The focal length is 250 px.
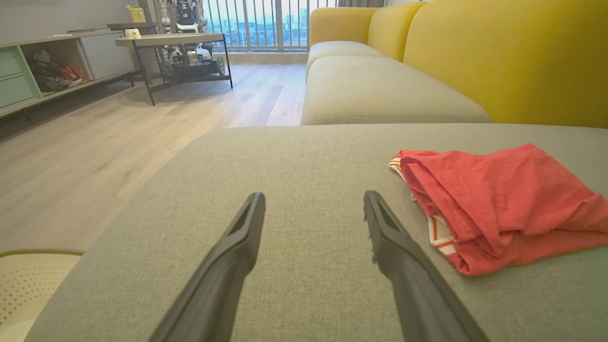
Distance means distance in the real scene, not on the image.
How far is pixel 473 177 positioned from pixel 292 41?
3954 millimetres

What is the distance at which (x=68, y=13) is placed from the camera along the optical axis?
2.040 metres

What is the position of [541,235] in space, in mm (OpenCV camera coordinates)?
(232, 62, 226)

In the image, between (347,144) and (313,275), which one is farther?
(347,144)

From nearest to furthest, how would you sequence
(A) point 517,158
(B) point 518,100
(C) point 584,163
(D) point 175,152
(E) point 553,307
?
(E) point 553,307
(A) point 517,158
(C) point 584,163
(B) point 518,100
(D) point 175,152

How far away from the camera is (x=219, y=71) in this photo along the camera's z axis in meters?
2.696

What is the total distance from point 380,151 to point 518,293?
0.248 metres

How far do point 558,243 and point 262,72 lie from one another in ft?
10.401

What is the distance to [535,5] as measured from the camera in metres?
0.620

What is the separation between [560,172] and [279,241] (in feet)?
1.074

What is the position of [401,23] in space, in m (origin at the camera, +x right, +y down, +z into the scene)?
(0.634, -0.961, 1.614)

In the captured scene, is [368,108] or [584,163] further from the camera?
[368,108]

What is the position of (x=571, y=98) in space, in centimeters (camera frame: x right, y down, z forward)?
(70.9, -19.3, 61.0)

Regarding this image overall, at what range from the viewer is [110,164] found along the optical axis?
1.150 meters

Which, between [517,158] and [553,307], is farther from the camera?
[517,158]

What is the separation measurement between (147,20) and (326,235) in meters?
3.510

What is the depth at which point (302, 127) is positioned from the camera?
0.533 m

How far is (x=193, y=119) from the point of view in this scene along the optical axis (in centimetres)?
165.7

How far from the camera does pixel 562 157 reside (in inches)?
14.13

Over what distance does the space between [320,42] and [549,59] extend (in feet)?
7.841

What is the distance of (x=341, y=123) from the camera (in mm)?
715

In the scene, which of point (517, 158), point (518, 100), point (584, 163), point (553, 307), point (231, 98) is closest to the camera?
point (553, 307)

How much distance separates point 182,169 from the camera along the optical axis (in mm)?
391
